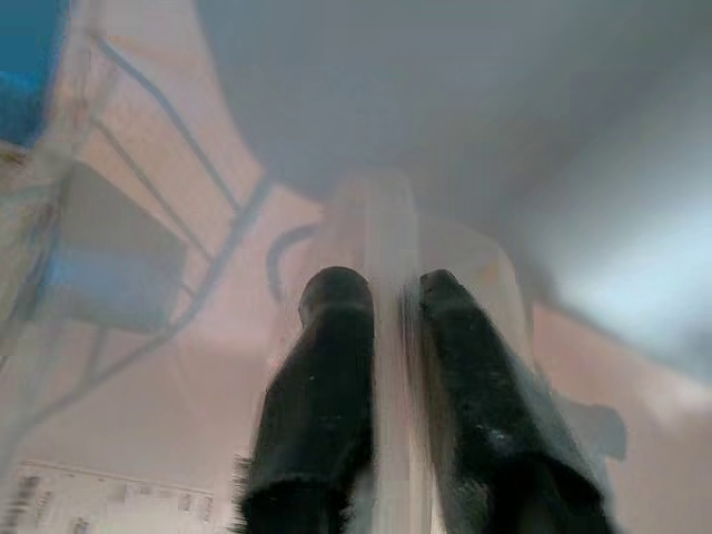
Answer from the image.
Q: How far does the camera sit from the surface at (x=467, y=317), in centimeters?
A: Approximately 7.4 cm.
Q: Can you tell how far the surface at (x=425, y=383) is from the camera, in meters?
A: Approximately 0.074 m.
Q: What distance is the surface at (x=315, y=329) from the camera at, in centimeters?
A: Approximately 6.8 cm.
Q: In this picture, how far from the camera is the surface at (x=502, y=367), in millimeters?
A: Approximately 66 mm.
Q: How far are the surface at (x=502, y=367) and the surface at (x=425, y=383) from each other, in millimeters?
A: Approximately 14 mm.
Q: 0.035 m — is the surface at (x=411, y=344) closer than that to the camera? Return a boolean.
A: False
